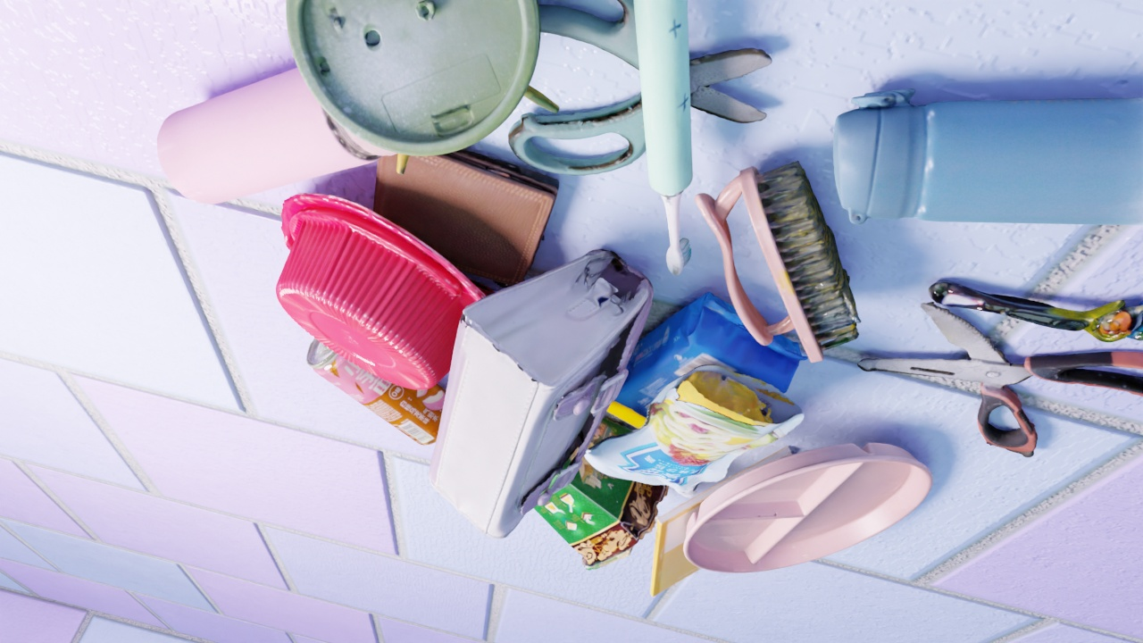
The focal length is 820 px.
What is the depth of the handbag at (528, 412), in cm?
61.0
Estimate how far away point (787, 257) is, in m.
0.486
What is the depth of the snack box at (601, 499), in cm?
80.0
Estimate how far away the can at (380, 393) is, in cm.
76.7
